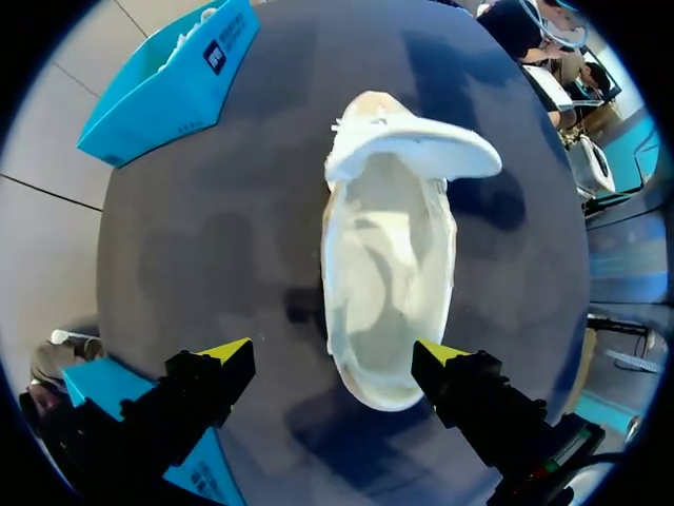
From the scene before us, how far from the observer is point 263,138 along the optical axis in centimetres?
25.0

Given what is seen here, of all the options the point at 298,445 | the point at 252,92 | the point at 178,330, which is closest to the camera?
the point at 298,445

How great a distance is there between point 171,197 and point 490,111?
514mm

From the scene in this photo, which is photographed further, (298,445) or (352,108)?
(298,445)

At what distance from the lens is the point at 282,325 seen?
22.7 cm

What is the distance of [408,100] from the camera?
24.2cm

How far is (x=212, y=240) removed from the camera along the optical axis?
0.795 feet

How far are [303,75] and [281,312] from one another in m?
0.344

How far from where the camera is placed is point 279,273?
232mm

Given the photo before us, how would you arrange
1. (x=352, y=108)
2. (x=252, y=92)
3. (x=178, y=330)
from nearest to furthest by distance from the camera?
(x=352, y=108)
(x=178, y=330)
(x=252, y=92)

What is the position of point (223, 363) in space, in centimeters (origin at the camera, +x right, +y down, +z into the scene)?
(-4.2, 4.0, 7.0)

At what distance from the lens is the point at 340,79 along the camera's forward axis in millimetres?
253

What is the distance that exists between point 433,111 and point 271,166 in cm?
23.4

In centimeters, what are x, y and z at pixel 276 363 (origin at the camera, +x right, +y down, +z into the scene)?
(-6.5, 11.7, 22.3)

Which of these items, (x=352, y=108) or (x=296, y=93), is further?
(x=296, y=93)

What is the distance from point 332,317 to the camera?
0.470 feet

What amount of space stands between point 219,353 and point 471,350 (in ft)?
0.834

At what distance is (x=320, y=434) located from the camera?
0.691ft

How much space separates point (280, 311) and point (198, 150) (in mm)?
264

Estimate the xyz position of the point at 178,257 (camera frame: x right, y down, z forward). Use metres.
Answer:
(-0.207, -0.001, 0.244)

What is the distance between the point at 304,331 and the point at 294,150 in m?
0.210

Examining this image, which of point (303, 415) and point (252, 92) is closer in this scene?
point (303, 415)

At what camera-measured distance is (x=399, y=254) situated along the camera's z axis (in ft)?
0.697
